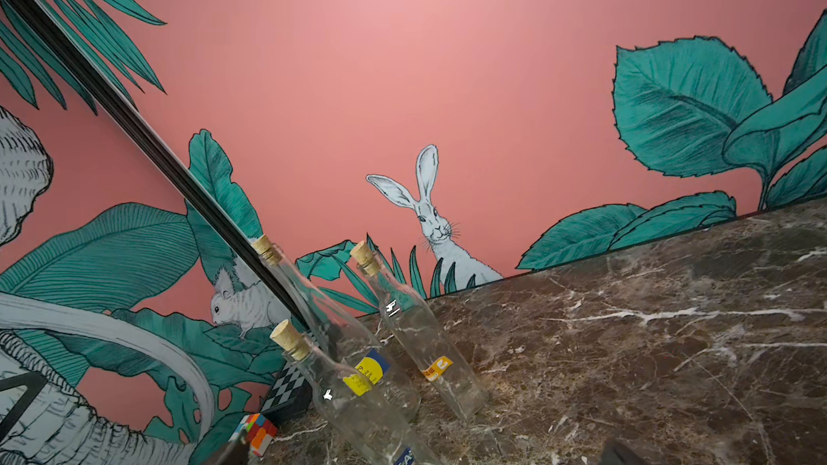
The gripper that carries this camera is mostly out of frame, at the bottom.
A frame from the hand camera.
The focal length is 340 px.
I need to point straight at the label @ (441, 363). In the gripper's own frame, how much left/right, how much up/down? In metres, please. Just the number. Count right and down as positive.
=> (0.026, 0.214)
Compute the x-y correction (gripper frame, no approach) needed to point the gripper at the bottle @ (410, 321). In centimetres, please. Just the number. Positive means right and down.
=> (-1.2, 15.4)
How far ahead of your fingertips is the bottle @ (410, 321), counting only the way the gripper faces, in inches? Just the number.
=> 10.7
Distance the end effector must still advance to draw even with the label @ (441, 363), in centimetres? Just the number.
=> 27.1
